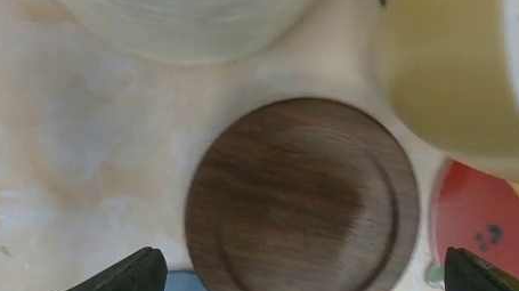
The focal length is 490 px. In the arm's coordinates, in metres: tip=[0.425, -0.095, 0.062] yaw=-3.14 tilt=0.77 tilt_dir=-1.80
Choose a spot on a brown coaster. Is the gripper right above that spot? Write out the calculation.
Brown coaster: at (302, 197)
Spot straight below the gripper: (281, 237)
Offset right in the image: about 0.008 m
Offset up in the image: about 0.015 m
Image right, in the arm's axes = (cos(yaw), sin(yaw)) = (cos(-3.14), sin(-3.14)) = (-1.000, -0.002)
Image up, in the arm's axes = (-sin(yaw), cos(yaw)) = (0.002, -1.000)
Move = offset right * image right + offset up * image up = 0.008 * (-1.000, -0.002) + 0.015 * (0.002, -1.000) = (-0.008, -0.015) m
New position = tip + move = (0.425, -0.095) + (-0.008, -0.015) = (0.417, -0.110) m
Length of the move = sqrt((-0.008)^2 + (-0.015)^2) = 0.017 m
Lined up (within 0.02 m)? 0.017 < 0.02, so yes
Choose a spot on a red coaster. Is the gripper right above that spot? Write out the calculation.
Red coaster: at (484, 220)
Spot straight below the gripper: (281, 237)
Offset right in the image: about 0.086 m
Offset up in the image: about 0.003 m
Image right, in the arm's axes = (cos(yaw), sin(yaw)) = (cos(-3.14), sin(-3.14)) = (-1.000, -0.002)
Image up, in the arm's axes = (-sin(yaw), cos(yaw)) = (0.002, -1.000)
Move = offset right * image right + offset up * image up = 0.086 * (-1.000, -0.002) + 0.003 * (0.002, -1.000) = (-0.086, -0.003) m
New position = tip + move = (0.425, -0.095) + (-0.086, -0.003) = (0.339, -0.098) m
Length of the move = sqrt((-0.086)^2 + (-0.003)^2) = 0.086 m
Lined up (within 0.02 m)? 0.086 >= 0.02, so no
